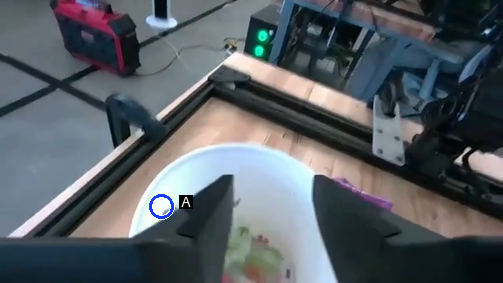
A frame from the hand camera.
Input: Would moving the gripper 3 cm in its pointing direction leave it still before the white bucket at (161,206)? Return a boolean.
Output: True
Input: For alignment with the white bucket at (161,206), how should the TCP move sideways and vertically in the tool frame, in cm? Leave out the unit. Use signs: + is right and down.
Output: -7.8, +5.3
